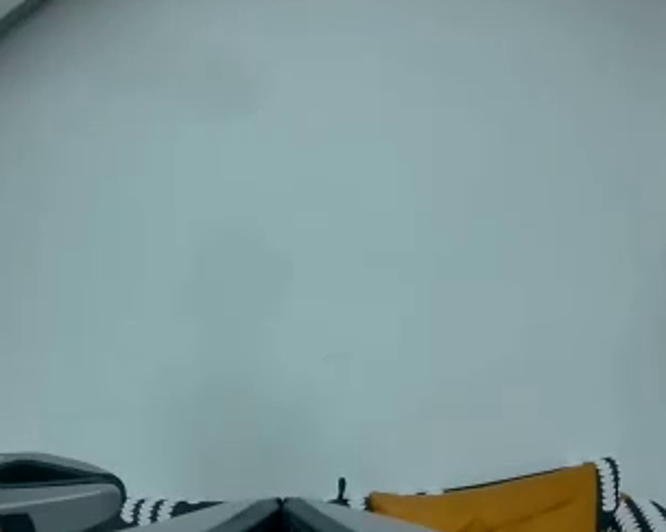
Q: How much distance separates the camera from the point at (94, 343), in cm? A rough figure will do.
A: approximately 96 cm
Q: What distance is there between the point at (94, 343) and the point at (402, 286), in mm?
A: approximately 1054 mm
